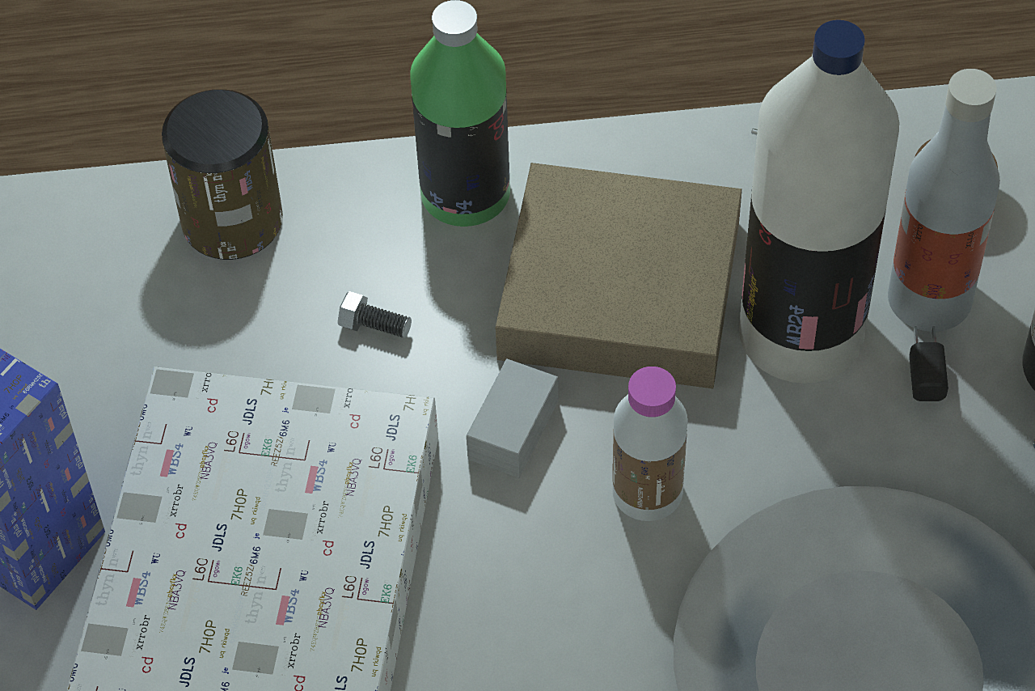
The actual distance between the spot at pixel [273, 670] and the block at pixel [512, 418] is close to 0.25 m.
The actual distance between the spot at pixel [44, 548] and the bottle at pixel [947, 211] is close to 0.63 m.
The actual distance between the spot at pixel [631, 277] and the spot at pixel [57, 48] is close to 1.53 m.
The actual distance between the spot at pixel [223, 250] and the spot at pixel [185, 362] is close to 0.09 m.
